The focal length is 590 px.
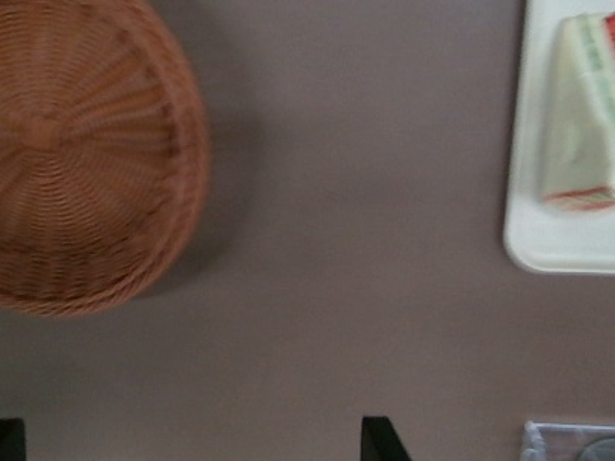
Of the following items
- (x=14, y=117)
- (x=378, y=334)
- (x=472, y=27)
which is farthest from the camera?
(x=378, y=334)

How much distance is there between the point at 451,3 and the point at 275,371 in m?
0.347

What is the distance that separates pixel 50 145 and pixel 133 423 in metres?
0.285

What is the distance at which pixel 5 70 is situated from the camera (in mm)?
455

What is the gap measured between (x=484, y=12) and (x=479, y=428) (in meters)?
0.362

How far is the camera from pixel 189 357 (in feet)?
1.800

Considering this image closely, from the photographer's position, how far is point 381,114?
463 mm

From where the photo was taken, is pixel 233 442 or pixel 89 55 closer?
pixel 89 55

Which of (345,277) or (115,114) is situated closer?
(115,114)

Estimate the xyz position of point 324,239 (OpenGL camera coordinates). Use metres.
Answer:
(0.013, -0.007, -0.501)

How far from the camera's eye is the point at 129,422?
1.901 ft

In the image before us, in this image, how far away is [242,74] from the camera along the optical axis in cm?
45.8

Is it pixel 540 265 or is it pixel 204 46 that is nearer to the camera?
pixel 204 46

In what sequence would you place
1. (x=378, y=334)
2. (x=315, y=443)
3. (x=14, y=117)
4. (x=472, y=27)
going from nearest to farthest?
1. (x=472, y=27)
2. (x=14, y=117)
3. (x=378, y=334)
4. (x=315, y=443)

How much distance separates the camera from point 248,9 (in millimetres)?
442

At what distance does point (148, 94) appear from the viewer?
0.452 m

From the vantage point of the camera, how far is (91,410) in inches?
22.76

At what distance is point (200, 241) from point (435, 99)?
229 millimetres

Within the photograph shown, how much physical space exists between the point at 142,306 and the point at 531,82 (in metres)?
0.378

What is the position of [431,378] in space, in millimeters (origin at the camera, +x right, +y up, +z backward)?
(110, -131, -539)

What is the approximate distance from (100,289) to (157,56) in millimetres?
196

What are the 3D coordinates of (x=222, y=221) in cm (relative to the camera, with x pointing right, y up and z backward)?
(-7.3, 0.8, -50.1)

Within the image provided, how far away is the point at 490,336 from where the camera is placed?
52.1cm
